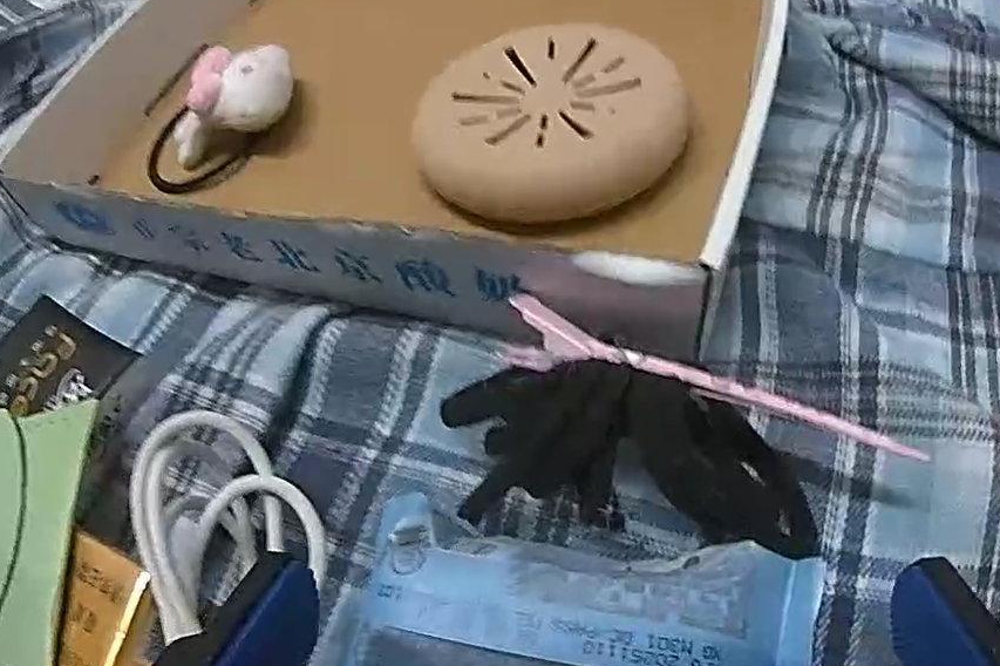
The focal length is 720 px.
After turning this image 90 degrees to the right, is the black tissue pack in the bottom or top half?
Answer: Top
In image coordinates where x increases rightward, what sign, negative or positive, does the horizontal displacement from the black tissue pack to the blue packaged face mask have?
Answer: Positive
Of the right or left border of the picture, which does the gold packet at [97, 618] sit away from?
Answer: Right
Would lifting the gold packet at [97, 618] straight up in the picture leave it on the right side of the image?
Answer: No
